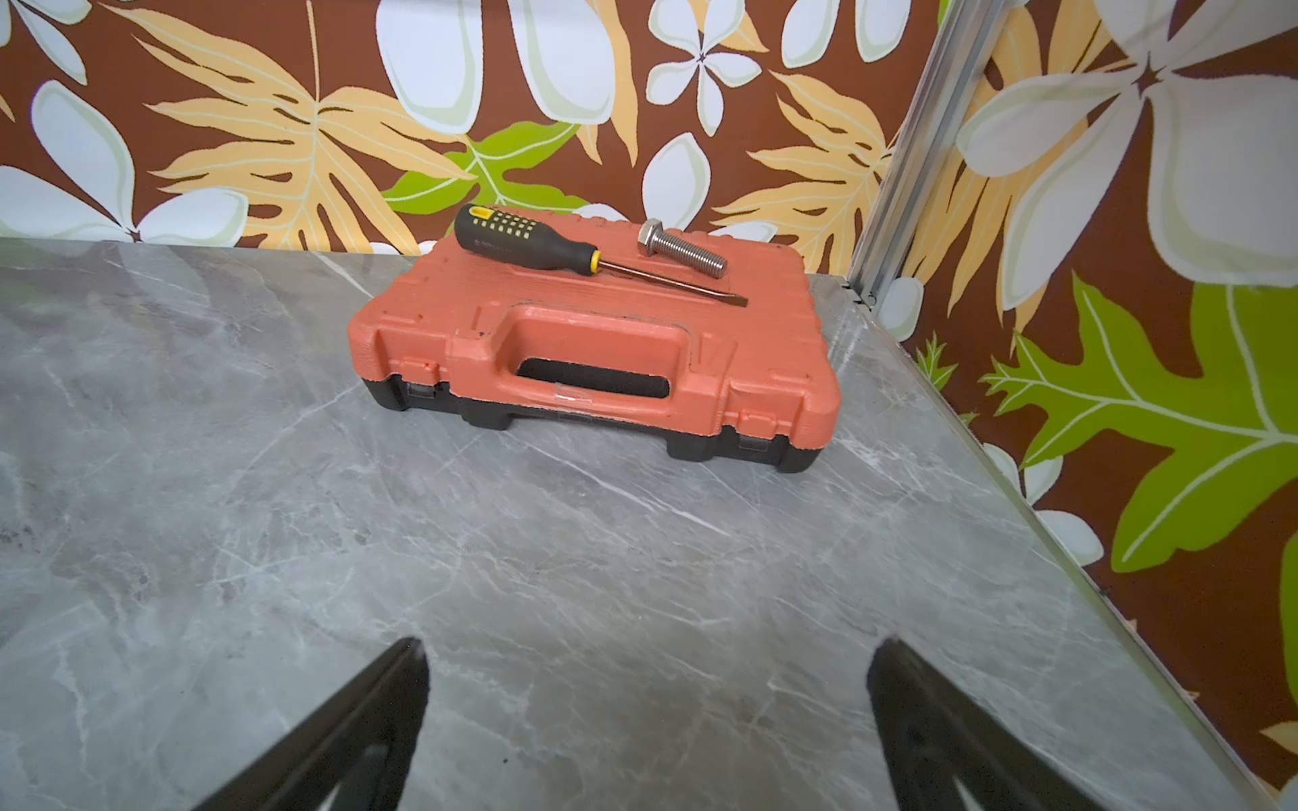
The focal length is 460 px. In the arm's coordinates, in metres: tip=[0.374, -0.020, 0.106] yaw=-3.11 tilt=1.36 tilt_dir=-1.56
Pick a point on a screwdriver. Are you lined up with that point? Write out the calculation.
Screwdriver: at (556, 248)
Where the gripper would land if it went straight down: (627, 798)
Gap right in the picture ≈ -0.058 m
Gap up in the picture ≈ 0.236 m
Picture right, in the arm's axes = (cos(yaw), sin(yaw)) = (cos(-3.11), sin(-3.11)) = (-1.000, -0.032)
Picture up, in the arm's axes = (-sin(yaw), cos(yaw)) = (0.032, -1.000)
Move = gap right · picture right + gap up · picture up = -0.058 · (-1.000, -0.032) + 0.236 · (0.032, -1.000) = (0.066, -0.234) m
Target = tip + move = (0.374, -0.020) + (0.066, -0.234) = (0.440, -0.254) m
Distance to move = √(0.066² + (-0.234)²) = 0.243 m
Lined up (within 0.02 m)? 0.243 ≥ 0.02, so no
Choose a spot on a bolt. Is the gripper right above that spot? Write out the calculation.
Bolt: at (681, 244)
Where the gripper would land if it went straight down: (627, 798)
Gap right in the picture ≈ 0.023 m
Gap up in the picture ≈ 0.267 m
Picture right, in the arm's axes = (cos(yaw), sin(yaw)) = (cos(-3.11), sin(-3.11)) = (-1.000, -0.032)
Picture up, in the arm's axes = (-sin(yaw), cos(yaw)) = (0.032, -1.000)
Move = gap right · picture right + gap up · picture up = 0.023 · (-1.000, -0.032) + 0.267 · (0.032, -1.000) = (-0.014, -0.268) m
Target = tip + move = (0.374, -0.020) + (-0.014, -0.268) = (0.360, -0.288) m
Distance to move = √((-0.014)² + (-0.268)²) = 0.268 m
Lined up (within 0.02 m)? 0.268 ≥ 0.02, so no
